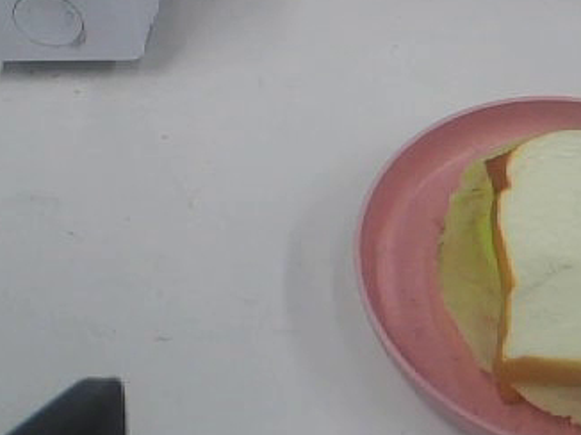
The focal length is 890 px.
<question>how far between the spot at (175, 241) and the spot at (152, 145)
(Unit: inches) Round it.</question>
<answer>About 3 in, straight-line.</answer>
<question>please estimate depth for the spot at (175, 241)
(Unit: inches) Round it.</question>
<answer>I'd estimate 18 in.</answer>
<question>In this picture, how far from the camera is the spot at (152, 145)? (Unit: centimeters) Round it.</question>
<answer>50 cm from the camera.</answer>
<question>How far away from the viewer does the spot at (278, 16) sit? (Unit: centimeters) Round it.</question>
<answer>Maybe 57 cm.</answer>
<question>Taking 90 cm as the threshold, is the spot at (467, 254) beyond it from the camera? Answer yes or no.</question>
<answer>No</answer>
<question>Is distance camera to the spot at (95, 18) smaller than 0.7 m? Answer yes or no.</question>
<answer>Yes</answer>
